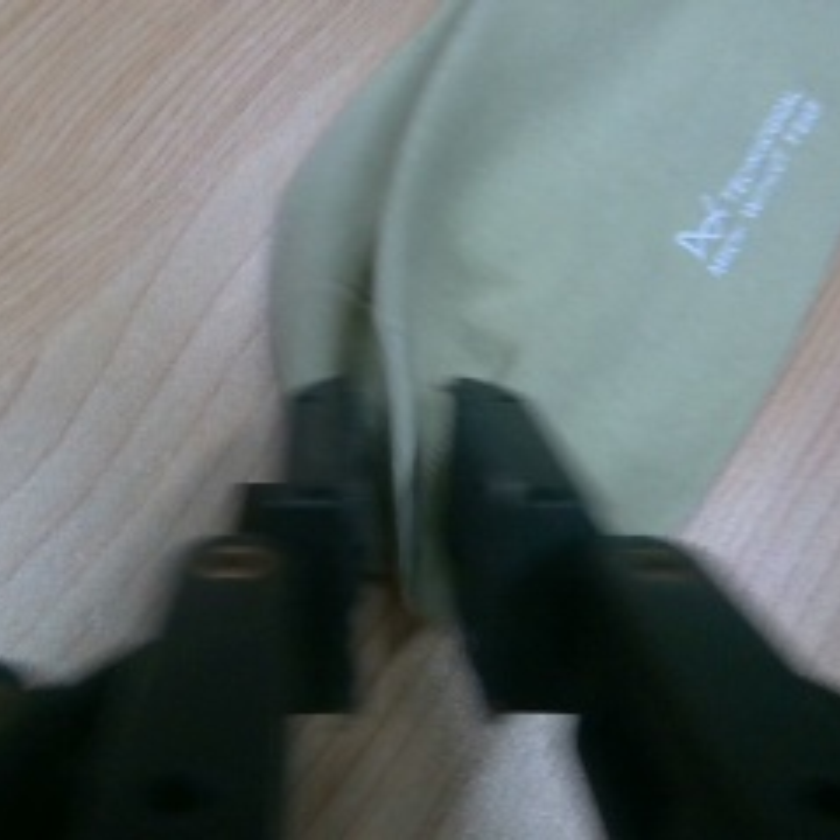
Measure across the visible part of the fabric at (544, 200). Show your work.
Physical size ≈ 7.9 cm
Edges: (366, 90), (786, 350)
Apparent size = √((786 − 366)² + (350 − 90)²) = 494 px
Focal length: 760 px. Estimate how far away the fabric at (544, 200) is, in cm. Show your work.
Distance = focal length × physical size / apparent size = 760 × 7.9 / 494 = 12.2 cm
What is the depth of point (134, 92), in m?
0.139
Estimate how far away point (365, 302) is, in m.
0.102
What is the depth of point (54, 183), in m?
0.132
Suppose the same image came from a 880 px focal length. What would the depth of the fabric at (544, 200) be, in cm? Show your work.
Distance = focal length × physical size / apparent size = 880 × 7.9 / 494 = 14.1 cm
